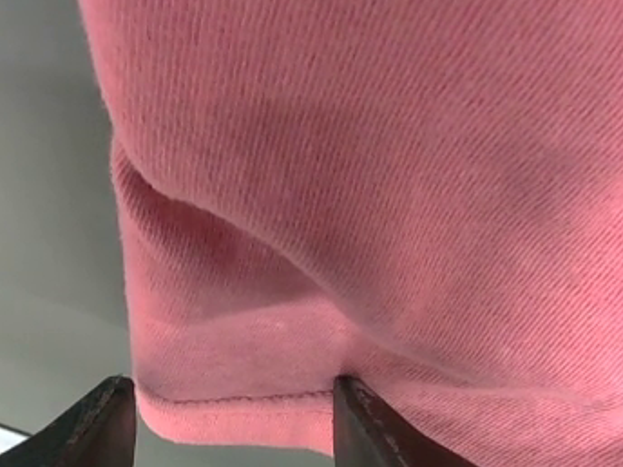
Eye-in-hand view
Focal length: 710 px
Would the gripper have to move left or right to meet the pink cloth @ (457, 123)?
A: left
B: right
B: right
